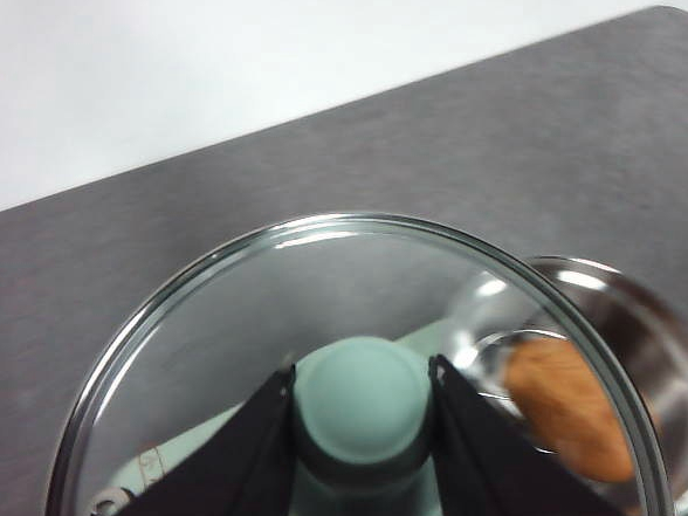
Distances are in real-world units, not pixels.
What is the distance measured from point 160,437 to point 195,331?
3.2 cm

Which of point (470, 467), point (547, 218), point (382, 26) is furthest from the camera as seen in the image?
point (382, 26)

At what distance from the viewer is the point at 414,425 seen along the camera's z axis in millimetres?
103

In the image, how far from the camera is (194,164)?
1.873ft

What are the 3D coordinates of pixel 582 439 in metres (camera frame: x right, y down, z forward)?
(0.124, 0.095, 0.276)

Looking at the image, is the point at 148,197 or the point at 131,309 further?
the point at 148,197

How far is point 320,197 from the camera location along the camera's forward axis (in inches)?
21.45

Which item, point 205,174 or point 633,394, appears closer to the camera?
point 633,394

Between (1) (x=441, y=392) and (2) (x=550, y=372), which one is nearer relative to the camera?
(1) (x=441, y=392)

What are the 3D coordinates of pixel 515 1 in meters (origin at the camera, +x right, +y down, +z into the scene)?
(0.211, -0.316, 0.646)

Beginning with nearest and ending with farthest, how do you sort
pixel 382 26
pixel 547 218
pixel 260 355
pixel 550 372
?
pixel 260 355 < pixel 550 372 < pixel 547 218 < pixel 382 26

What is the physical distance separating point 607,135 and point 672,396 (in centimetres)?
41.8

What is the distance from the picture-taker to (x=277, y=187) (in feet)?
1.811

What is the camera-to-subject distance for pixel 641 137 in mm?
618

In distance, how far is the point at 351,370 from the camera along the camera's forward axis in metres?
0.110

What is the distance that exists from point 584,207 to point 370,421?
0.518 m

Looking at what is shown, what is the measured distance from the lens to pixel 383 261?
181mm

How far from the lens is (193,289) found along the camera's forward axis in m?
0.172

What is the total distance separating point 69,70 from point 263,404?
1.491 feet

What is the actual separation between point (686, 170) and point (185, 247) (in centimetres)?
55.1

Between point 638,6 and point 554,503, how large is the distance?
91.3 centimetres

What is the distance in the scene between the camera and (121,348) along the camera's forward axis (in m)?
0.161

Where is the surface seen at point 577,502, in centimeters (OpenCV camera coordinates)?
(3.0, 3.2, 6.9)
